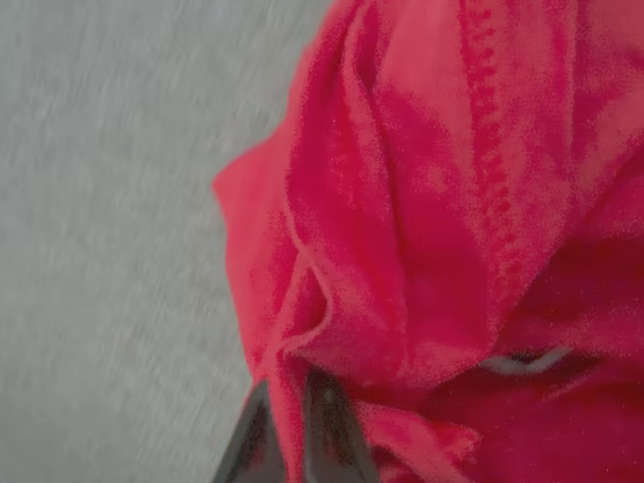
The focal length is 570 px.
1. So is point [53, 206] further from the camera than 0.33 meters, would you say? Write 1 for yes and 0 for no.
0
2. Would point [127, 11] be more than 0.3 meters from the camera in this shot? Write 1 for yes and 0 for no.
0
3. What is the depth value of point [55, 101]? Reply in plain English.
From where the picture was taken, point [55, 101] is about 0.165 meters away.
